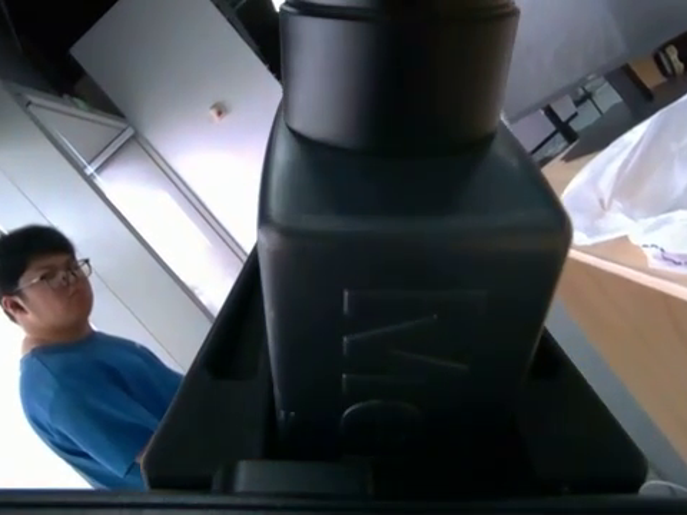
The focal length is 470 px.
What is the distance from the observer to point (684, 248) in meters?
0.38

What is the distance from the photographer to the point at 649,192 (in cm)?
48.5

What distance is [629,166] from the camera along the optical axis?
48.1 centimetres

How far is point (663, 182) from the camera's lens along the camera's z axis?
0.48 m
